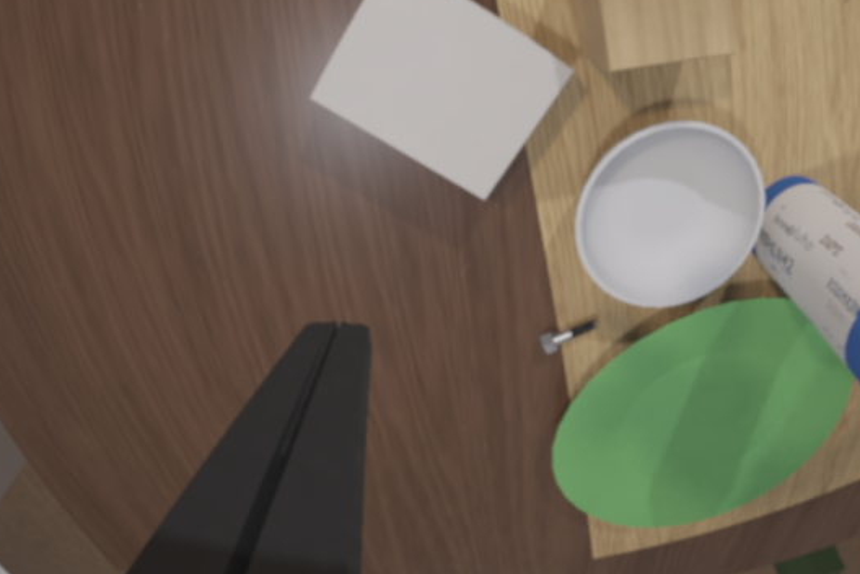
Looking at the image, is the bolt at pixel 564,336 situated on the gripper's left or right? Reply in plain English.
To bring the tool in line with the bolt at pixel 564,336, nudge it right.
If I wanted my jaws lined up with the plate at pixel 701,416, how far would I slide sideways? Reply in plain English.
The off-center distance of the plate at pixel 701,416 from the gripper centerline is 19.4 centimeters to the right.
Left or right of the claw is the bowl at pixel 670,212? Reply in plain English.
To line up with the bowl at pixel 670,212, the gripper must shift right.
